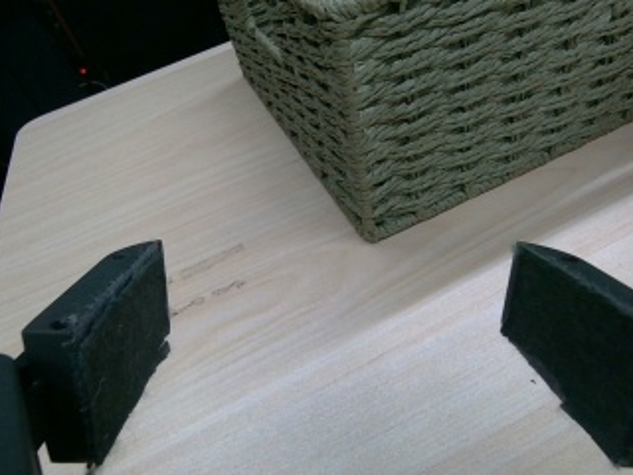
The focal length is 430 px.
Which object, the surface at (163,208) or the surface at (315,24), has more distance to the camera? The surface at (163,208)
Out of the surface at (450,56) and the surface at (74,260), which is closer in? The surface at (450,56)
Give me the range from the camera to the basket near (473,97). Measure in meters. 0.202 meters
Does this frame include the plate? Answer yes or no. No
